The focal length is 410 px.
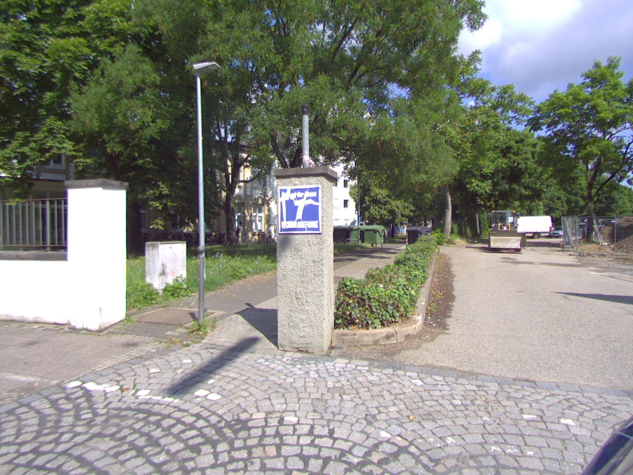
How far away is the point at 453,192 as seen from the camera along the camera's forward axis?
35021 mm

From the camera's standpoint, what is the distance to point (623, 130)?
1017 inches

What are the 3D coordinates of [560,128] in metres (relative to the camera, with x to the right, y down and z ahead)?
(17.40, -7.50, 29.76)

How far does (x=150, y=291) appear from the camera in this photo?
7054mm

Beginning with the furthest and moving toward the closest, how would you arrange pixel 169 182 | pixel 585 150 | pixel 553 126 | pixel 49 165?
pixel 553 126
pixel 585 150
pixel 49 165
pixel 169 182

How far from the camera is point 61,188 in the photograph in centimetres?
2150

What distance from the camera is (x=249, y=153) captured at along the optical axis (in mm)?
32849

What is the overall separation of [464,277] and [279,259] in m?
7.45

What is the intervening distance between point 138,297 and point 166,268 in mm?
930

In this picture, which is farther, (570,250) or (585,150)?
(585,150)

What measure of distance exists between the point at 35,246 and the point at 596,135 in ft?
97.2

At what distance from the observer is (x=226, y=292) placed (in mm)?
7826

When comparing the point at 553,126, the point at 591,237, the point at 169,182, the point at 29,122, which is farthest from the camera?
the point at 553,126

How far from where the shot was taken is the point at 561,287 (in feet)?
30.5

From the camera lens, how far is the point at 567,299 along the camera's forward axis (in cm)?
750

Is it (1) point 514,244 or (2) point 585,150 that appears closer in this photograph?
(1) point 514,244

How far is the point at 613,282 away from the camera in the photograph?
10.5 meters

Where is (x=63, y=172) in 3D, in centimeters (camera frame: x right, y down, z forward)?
(-1487, -367, 2330)

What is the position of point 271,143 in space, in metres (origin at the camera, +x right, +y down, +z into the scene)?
(-1.71, -3.40, 15.22)

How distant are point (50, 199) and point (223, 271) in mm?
4466

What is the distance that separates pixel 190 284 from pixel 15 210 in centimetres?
329

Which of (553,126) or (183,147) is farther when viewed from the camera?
(553,126)

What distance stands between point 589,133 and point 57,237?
29.4m
